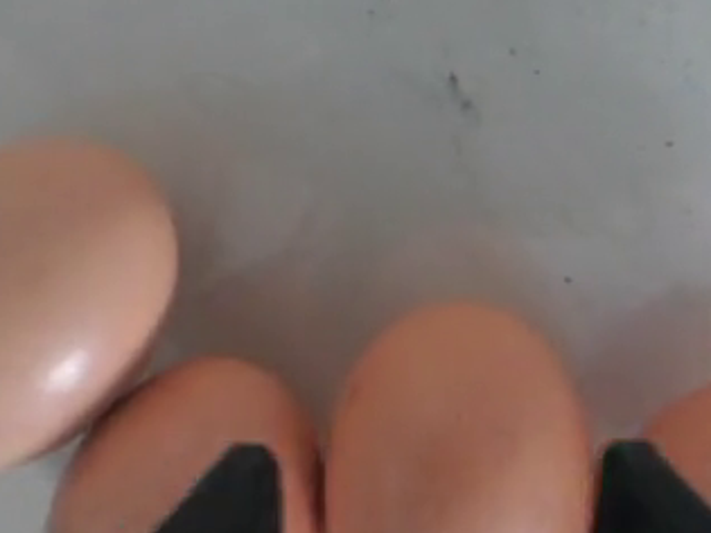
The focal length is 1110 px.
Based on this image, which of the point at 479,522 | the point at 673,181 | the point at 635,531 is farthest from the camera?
the point at 673,181

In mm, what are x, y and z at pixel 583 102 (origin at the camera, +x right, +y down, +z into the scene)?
(38, -28, 184)

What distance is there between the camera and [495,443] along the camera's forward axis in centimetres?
15.7

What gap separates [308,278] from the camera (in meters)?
0.198

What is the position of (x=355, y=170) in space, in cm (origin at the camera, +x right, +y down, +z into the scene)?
(0.0, -1.7, 19.2)

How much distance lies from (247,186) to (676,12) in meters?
0.078

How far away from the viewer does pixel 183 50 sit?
189mm

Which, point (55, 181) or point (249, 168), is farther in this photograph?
point (249, 168)

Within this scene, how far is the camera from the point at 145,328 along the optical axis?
6.53 inches

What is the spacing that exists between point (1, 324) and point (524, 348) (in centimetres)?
7.4

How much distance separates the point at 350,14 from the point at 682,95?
0.187ft

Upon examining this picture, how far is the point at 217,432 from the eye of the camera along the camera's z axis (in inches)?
6.64

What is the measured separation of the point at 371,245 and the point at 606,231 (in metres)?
0.041

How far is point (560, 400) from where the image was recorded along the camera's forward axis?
164 millimetres

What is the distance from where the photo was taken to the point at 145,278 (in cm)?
16.3

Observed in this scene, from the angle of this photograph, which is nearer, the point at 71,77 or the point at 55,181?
the point at 55,181

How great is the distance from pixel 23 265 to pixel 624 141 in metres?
0.097

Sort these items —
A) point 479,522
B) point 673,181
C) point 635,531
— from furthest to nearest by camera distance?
point 673,181 → point 479,522 → point 635,531

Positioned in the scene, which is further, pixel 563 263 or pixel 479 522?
pixel 563 263

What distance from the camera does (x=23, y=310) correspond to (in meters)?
0.157

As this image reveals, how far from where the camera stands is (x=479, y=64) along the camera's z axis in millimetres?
184

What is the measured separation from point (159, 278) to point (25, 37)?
0.181 feet

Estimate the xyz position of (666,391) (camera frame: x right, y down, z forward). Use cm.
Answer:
(5.6, 2.3, 19.7)
